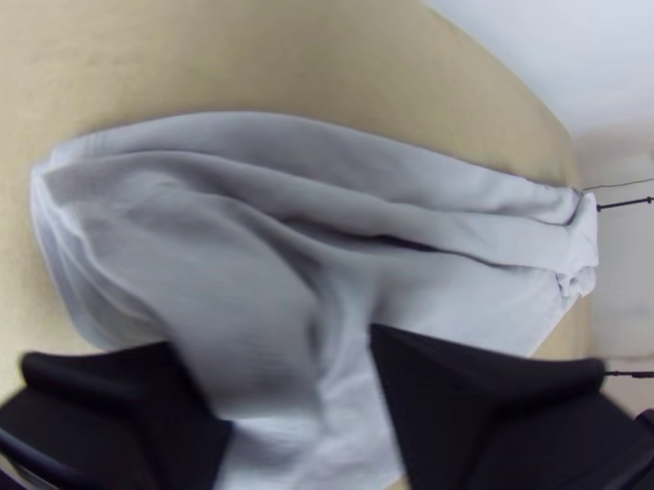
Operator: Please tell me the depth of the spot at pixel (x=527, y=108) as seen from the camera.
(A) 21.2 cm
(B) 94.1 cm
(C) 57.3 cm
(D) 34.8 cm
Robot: (D) 34.8 cm
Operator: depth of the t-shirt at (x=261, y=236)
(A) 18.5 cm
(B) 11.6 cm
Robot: (B) 11.6 cm
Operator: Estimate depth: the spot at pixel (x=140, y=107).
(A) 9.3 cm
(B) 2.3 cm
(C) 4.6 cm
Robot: (A) 9.3 cm
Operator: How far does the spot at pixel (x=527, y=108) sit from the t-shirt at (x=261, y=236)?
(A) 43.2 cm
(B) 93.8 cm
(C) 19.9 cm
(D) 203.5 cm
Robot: (A) 43.2 cm
